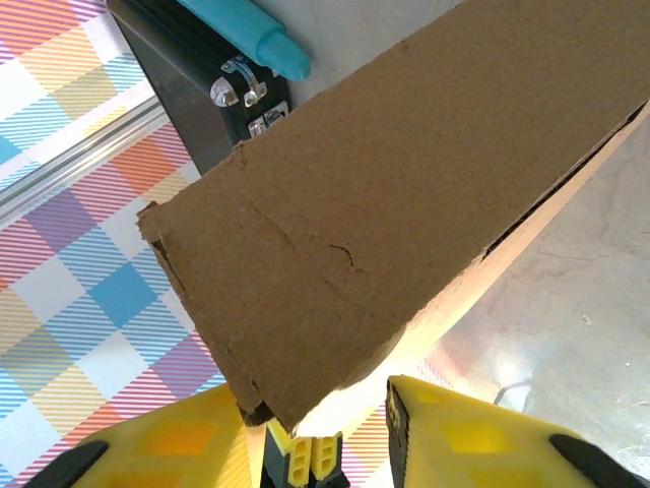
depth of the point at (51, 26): 48.1 centimetres
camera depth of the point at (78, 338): 69.1 centimetres
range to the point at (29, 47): 48.4 centimetres
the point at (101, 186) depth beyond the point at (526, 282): 47.1 centimetres
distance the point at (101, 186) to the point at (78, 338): 27.4 centimetres
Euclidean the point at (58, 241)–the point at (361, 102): 77.3 centimetres
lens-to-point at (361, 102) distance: 10.0 centimetres
